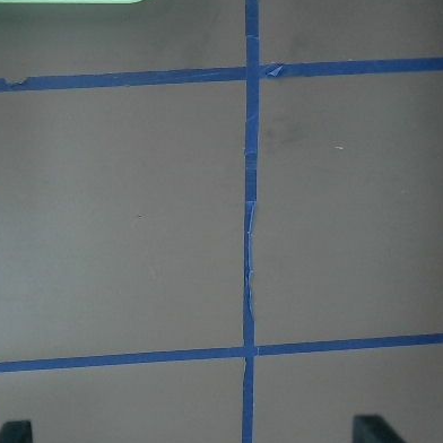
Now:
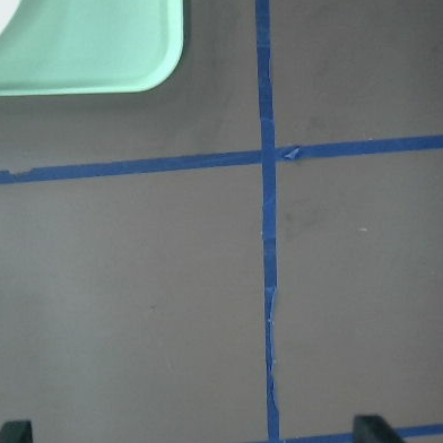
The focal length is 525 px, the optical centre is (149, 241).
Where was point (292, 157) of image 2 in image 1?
[275, 75]
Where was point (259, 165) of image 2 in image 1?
[243, 81]
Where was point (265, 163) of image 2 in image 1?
[249, 79]
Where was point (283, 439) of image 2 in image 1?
[257, 345]
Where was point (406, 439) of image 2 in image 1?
[371, 350]
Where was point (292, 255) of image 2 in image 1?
[271, 171]
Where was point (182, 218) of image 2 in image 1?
[169, 131]
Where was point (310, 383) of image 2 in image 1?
[284, 294]
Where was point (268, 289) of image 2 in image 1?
[248, 203]
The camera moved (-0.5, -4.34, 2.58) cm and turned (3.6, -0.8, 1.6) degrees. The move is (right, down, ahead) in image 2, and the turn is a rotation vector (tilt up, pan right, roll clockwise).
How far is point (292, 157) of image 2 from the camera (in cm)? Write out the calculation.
In image 1: (275, 75)
Lens distortion: small
With the camera's turn undone = (275, 75) rotated by (-3.6, 0.8, -1.6) degrees = (276, 107)
Shift in y = 107 - 157 = -50 px
Pixels from centre = 107 - 241 = -134 px
Depth = (focal length * move down - pixels from centre * move ahead) / shift = (525 * (-4.34) - (-134) * 2.58) / (-50) = (-2278.5 - (-345.72)) / (-50) = -1932.78 / (-50) = 38.7 cm
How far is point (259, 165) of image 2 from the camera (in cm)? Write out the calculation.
In image 1: (243, 81)
Lens distortion: small
With the camera's turn undone = (243, 81) rotated by (-3.6, 0.8, -1.6) degrees = (245, 113)
Shift in y = 113 - 165 = -52 px
Pixels from centre = 113 - 241 = -128 px
Depth = (focal length * move down - pixels from centre * move ahead) / shift = (525 * (-4.34) - (-128) * 2.58) / (-52) = (-2278.5 - (-330.24)) / (-52) = -1948.26 / (-52) = 37.5 cm
